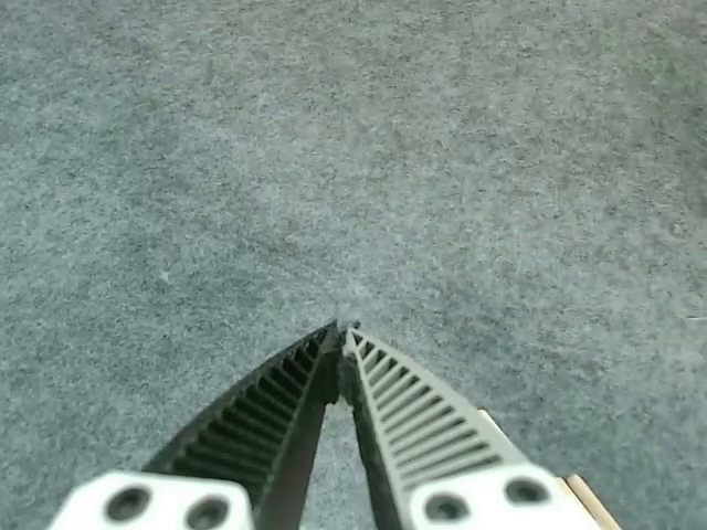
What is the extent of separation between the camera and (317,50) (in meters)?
0.283

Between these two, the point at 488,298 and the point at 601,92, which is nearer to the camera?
the point at 488,298

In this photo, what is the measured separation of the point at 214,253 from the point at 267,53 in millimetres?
126

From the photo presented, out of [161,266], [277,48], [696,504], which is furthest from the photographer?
[277,48]

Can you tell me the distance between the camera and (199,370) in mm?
207

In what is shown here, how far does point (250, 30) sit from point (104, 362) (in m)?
0.199

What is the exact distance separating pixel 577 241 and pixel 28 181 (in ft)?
0.871

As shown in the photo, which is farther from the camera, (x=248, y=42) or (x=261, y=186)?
(x=248, y=42)

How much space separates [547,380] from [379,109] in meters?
0.156

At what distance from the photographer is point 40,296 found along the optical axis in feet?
0.725

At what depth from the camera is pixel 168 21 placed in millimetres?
294

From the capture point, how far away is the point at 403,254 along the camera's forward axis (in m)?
0.228

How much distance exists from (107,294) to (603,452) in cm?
21.5

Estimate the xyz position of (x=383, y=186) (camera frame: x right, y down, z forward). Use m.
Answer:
(0.015, -0.038, 0.244)

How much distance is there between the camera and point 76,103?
0.879 ft

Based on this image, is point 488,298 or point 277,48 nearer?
point 488,298

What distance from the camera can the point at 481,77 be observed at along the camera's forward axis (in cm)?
27.3

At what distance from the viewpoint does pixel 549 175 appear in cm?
24.6

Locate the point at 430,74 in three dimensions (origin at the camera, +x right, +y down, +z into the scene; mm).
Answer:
(43, -104, 274)

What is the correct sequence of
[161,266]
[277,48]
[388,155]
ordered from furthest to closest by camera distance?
[277,48]
[388,155]
[161,266]

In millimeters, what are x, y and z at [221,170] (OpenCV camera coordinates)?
(-65, -47, 249)

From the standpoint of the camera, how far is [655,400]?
0.659ft

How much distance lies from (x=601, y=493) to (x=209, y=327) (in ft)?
0.549
